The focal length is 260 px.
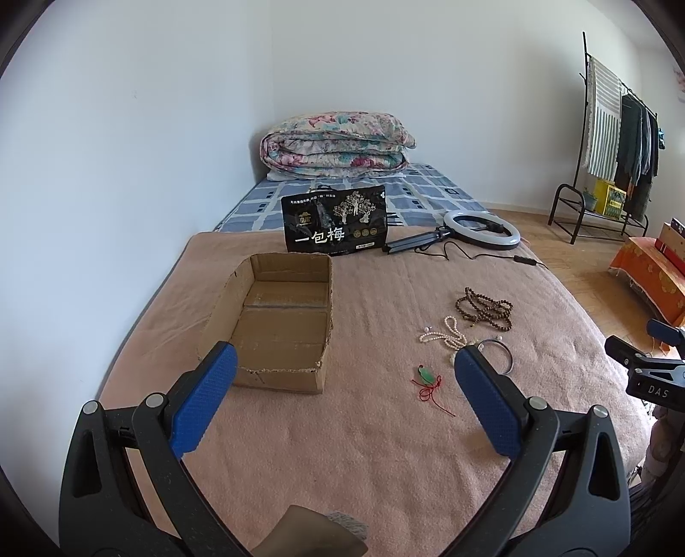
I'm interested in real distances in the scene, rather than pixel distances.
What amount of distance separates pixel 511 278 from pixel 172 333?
71.4cm

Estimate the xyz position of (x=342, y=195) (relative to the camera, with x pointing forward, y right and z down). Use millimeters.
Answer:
(555, -2, -161)

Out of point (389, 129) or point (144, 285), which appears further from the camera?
point (389, 129)

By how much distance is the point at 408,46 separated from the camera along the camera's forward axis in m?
1.209

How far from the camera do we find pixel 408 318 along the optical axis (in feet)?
1.436

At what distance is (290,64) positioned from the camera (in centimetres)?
126.7

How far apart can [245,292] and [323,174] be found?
0.907m

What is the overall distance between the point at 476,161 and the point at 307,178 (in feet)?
4.168

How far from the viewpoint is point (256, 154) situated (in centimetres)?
119.7

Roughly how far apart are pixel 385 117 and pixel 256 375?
1.206 meters

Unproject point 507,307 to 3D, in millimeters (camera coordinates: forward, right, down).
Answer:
(447, 325, 74)

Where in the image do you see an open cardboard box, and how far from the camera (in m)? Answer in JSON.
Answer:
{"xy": [278, 317], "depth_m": 0.433}

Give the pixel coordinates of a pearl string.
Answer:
(445,336)

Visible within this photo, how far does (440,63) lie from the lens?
1.261 m

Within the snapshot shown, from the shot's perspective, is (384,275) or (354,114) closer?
(384,275)

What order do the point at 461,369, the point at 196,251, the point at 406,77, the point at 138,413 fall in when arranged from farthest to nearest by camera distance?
the point at 406,77 > the point at 196,251 > the point at 461,369 > the point at 138,413

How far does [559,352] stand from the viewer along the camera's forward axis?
336 millimetres

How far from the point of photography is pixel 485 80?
1291mm

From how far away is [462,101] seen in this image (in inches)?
55.18
